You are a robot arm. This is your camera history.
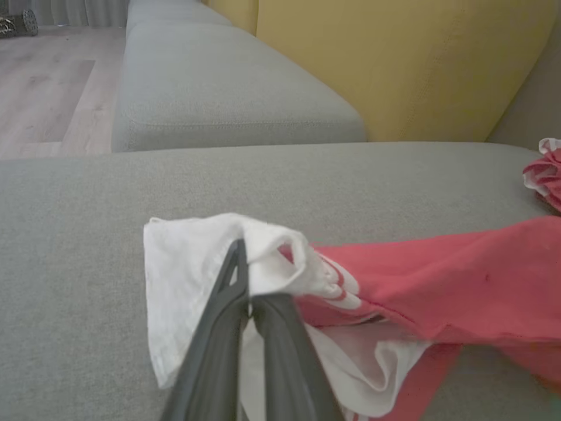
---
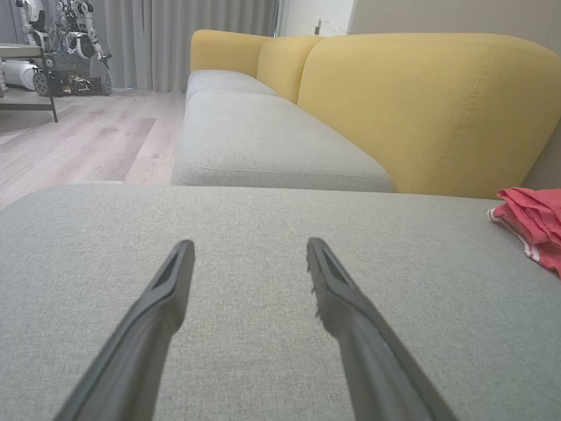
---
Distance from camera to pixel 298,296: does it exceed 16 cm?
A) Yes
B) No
A
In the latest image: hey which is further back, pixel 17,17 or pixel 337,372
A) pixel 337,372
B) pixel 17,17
B
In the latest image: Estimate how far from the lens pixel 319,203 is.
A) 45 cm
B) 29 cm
A
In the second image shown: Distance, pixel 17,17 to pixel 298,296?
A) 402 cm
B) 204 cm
A
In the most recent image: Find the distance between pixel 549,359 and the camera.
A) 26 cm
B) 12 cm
A
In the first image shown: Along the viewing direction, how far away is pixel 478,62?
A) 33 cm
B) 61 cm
B
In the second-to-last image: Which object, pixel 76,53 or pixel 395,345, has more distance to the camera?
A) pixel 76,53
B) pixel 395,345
A
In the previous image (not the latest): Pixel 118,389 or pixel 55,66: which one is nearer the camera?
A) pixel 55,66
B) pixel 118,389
B
